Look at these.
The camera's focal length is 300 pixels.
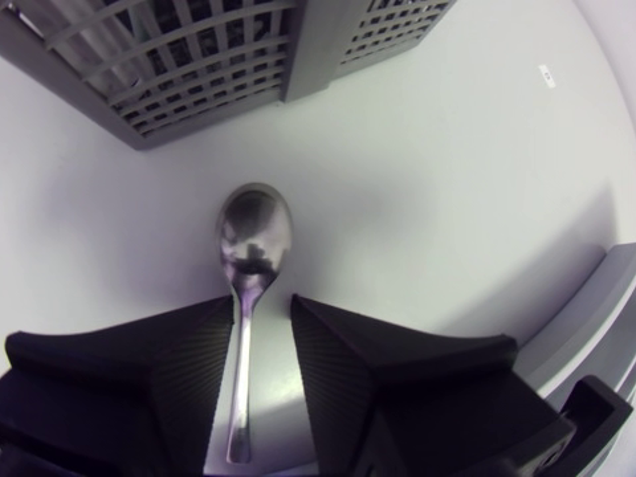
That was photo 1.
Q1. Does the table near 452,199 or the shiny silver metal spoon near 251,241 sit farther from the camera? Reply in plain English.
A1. It's the table.

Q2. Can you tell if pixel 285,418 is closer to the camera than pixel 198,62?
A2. no

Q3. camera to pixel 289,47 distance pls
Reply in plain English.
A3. Looks like 7.2 centimetres.

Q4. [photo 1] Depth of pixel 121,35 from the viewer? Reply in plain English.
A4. Pixel 121,35 sits about 3.9 centimetres away.

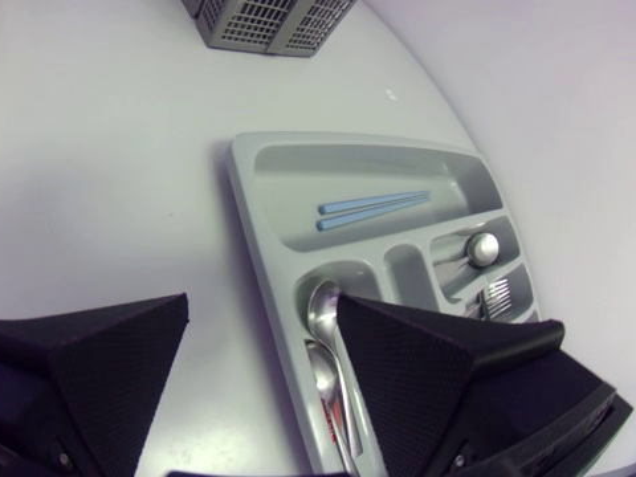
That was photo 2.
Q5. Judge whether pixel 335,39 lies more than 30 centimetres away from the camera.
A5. yes

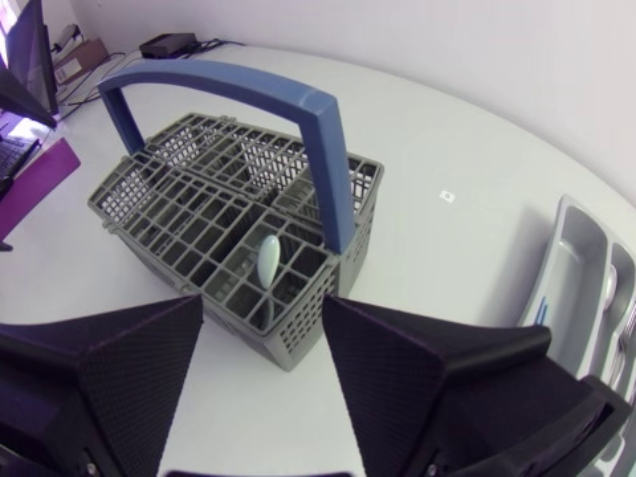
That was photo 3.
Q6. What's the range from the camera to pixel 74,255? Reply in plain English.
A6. Its depth is about 32.6 centimetres.

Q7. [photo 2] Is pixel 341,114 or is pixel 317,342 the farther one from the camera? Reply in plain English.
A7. Pixel 341,114 lies farther out.

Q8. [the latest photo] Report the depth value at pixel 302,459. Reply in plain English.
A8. Around 19.9 centimetres.

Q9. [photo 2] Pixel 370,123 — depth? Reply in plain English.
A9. Looks like 33.2 centimetres.

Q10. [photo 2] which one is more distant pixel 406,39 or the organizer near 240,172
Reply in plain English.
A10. Looks like pixel 406,39.

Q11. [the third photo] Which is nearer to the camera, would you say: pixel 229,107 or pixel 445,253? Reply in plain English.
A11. Closer: pixel 445,253

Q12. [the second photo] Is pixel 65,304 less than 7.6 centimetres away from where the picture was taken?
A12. no

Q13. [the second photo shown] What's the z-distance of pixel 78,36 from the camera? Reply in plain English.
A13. Approximately 15.7 centimetres.

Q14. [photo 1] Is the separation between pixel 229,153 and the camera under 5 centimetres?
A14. no

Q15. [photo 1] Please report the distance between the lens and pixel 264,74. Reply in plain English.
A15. Pixel 264,74 sits about 8.4 centimetres away.

